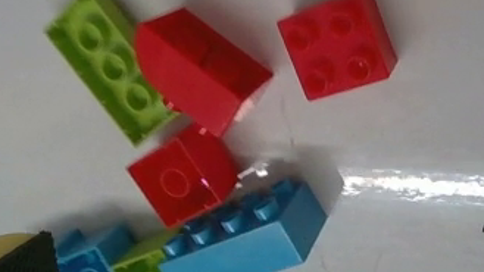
If the blue brick located at 261,234 were nudged slightly leftward in the image, would it get farther sideways from the lime green lego located at 91,34?
No

Moving rightward in the image from the blue brick located at 261,234, is the gripper heading toward or away from the lime green lego located at 91,34?
Away from

